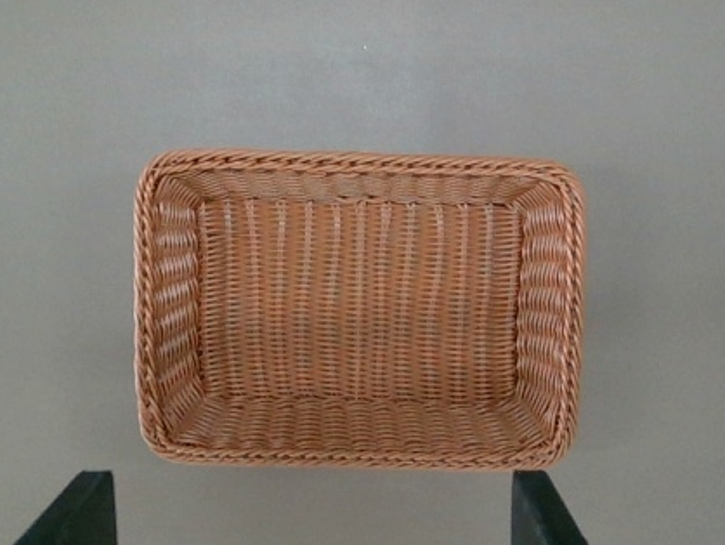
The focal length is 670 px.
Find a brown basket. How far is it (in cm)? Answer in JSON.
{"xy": [346, 309], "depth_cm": 57.0}
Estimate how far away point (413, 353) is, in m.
0.572
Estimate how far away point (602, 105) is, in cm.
56.7
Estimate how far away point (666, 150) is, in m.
0.570
